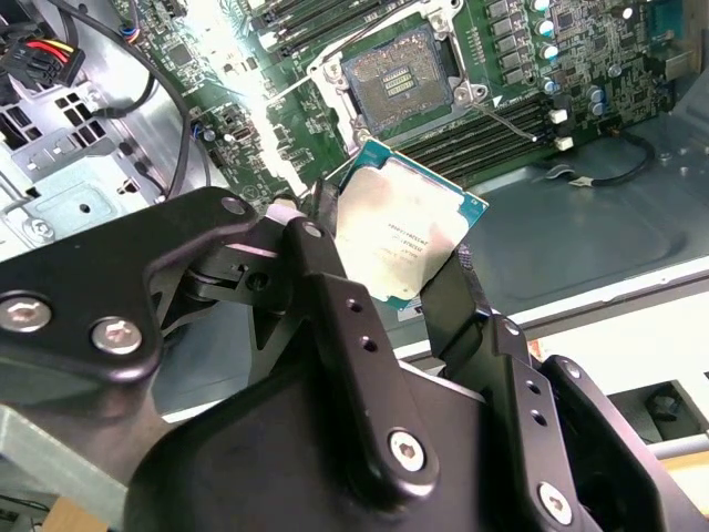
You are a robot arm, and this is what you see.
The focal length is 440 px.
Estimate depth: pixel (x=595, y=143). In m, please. 0.301 m
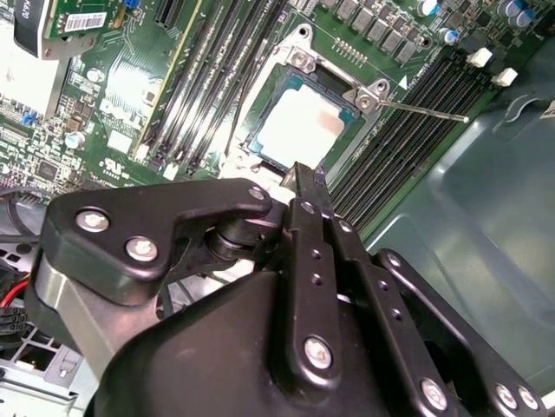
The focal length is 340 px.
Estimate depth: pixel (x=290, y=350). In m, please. 0.061 m
